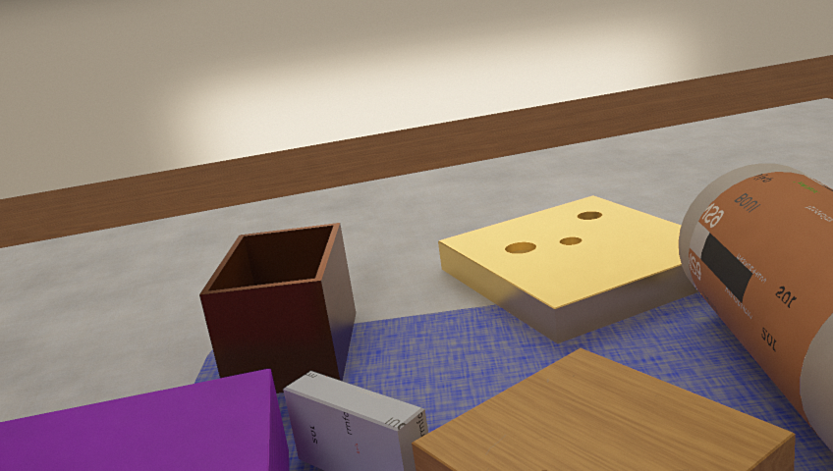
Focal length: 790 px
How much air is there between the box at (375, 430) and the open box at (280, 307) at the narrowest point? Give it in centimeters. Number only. 4.2
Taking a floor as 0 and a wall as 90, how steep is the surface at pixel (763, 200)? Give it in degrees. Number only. 22
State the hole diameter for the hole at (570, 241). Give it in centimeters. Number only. 1.2
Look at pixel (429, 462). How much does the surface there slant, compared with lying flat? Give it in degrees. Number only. 90
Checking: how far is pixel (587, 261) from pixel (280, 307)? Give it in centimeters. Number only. 16.0
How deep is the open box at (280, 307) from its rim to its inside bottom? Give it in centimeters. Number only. 4.9
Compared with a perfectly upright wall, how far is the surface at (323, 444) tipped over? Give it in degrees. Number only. 0
